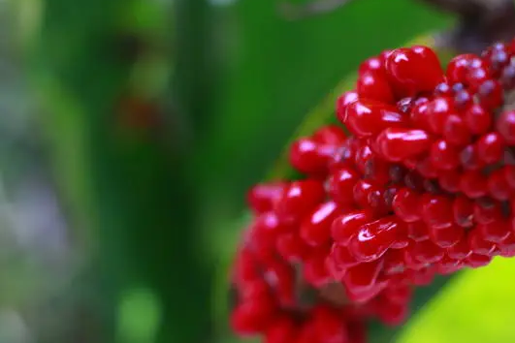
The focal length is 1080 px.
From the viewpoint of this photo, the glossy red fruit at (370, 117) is 8 in away.
